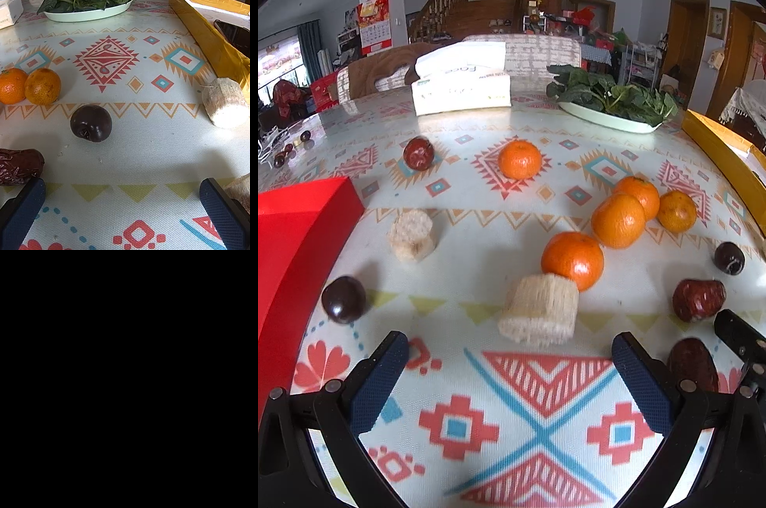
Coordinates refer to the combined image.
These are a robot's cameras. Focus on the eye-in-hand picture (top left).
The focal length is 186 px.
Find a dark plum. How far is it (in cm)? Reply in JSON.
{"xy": [90, 123], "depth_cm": 12.0}
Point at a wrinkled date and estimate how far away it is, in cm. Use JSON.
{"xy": [13, 165], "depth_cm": 9.9}
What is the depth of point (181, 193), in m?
0.11
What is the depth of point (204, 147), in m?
0.13
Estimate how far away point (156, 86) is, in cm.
17.2
